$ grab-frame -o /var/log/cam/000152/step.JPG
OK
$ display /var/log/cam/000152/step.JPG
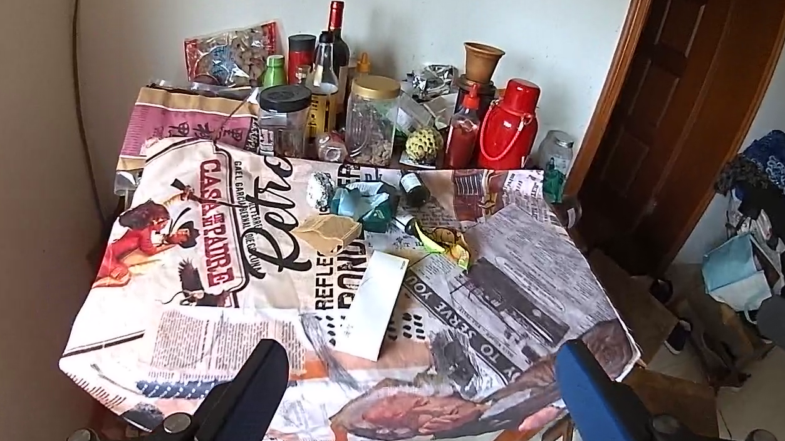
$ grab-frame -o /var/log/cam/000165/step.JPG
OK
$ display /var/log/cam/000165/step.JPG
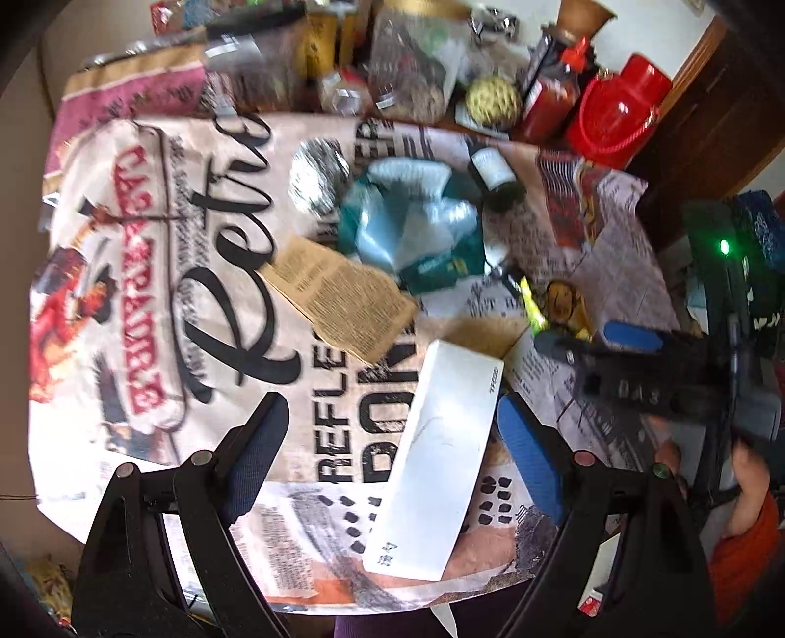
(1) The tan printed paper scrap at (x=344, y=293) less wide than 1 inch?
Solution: Nope.
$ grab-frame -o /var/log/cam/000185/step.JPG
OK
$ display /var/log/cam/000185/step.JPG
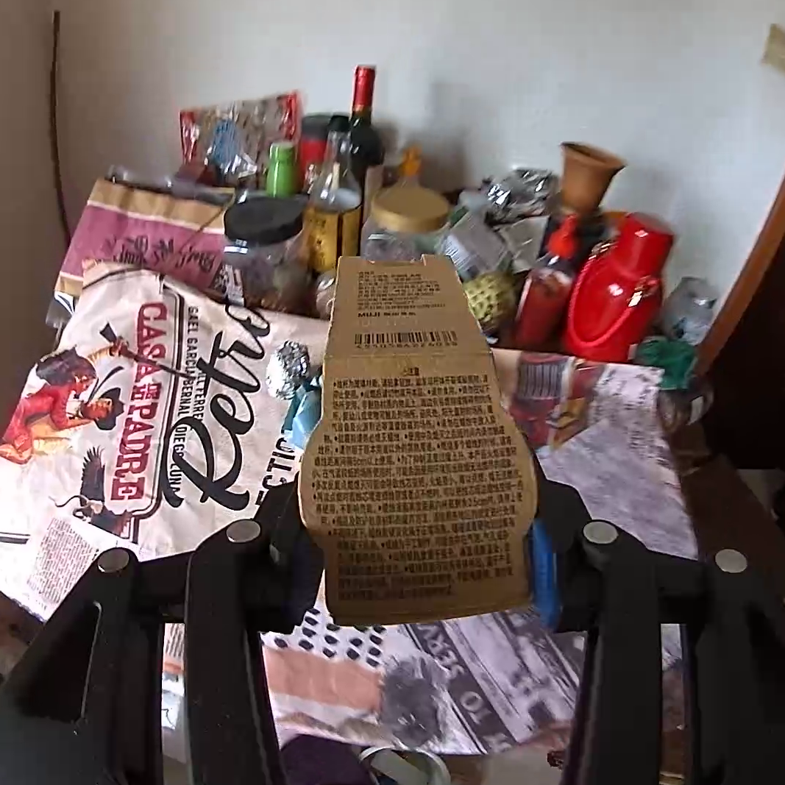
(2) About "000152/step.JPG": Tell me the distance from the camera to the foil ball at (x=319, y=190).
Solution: Maybe 22.5 inches.
